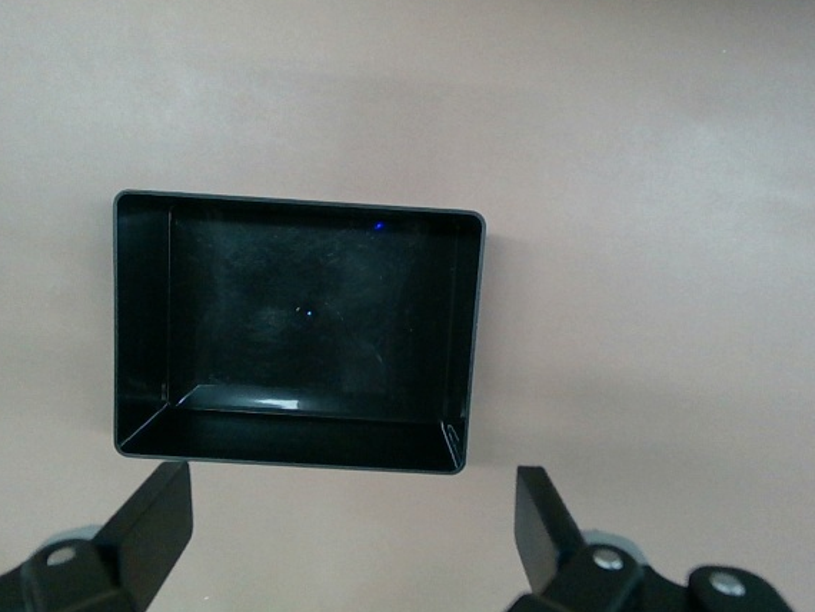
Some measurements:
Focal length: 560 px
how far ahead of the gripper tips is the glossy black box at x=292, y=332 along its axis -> 425 millimetres
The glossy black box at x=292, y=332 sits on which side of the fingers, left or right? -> Left
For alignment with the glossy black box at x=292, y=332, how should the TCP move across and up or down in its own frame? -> Left 95 millimetres, down 47 millimetres
